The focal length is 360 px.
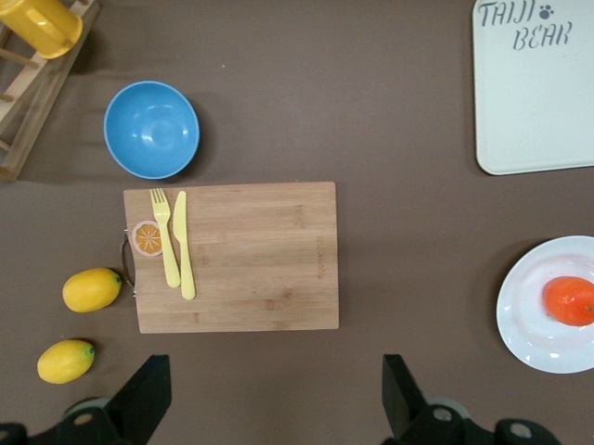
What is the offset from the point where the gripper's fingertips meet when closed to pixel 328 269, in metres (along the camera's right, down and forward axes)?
(0.054, 0.005, 0.401)

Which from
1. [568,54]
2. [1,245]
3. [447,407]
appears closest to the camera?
[447,407]

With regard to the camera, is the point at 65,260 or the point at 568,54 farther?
the point at 65,260

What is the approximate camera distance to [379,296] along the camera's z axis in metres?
0.583

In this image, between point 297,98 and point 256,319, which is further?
point 256,319

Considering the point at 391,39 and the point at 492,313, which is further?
the point at 492,313

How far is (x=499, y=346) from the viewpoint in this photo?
0.593 metres

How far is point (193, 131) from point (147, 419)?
1.507 ft

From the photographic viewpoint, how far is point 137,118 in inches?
20.96

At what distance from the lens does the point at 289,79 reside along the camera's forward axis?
0.536 m

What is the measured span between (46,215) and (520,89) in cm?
76.0

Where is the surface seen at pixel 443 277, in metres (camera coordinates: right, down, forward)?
(0.230, 0.082, 0.577)

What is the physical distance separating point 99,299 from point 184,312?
0.126m

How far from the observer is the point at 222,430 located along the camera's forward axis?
0.624 metres

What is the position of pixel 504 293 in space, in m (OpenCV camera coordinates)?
(0.323, 0.106, 0.564)

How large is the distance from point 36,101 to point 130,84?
15.6 cm

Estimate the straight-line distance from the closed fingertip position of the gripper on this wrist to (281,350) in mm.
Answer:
460

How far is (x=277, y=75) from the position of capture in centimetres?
53.6

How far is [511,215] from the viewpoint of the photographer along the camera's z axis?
0.560m

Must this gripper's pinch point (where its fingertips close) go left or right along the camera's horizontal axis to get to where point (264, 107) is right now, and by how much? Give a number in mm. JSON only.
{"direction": "left", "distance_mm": 44}

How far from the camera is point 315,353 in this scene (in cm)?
59.9

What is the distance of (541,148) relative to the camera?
0.542m

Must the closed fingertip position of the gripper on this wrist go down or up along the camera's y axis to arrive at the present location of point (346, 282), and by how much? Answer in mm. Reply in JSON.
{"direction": "down", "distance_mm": 28}

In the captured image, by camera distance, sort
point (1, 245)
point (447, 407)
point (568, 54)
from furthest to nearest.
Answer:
point (1, 245), point (568, 54), point (447, 407)

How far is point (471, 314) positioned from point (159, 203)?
1.736ft

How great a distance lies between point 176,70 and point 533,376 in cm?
75.9

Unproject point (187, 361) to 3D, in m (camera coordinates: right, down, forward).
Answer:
(-0.191, 0.228, 0.606)
